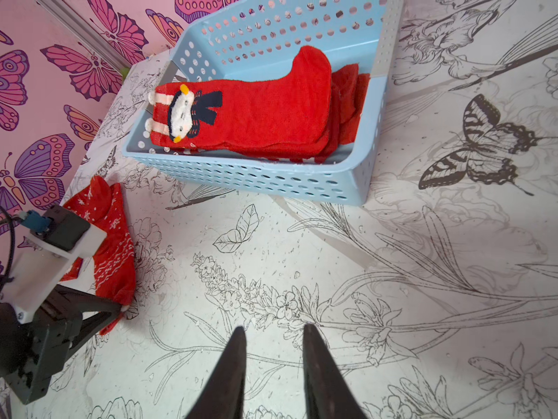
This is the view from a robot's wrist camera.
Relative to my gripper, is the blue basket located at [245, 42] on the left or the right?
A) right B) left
B
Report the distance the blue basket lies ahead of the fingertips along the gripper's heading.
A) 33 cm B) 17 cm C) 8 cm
A
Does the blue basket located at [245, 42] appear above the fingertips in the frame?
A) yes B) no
A
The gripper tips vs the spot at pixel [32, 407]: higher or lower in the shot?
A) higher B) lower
A
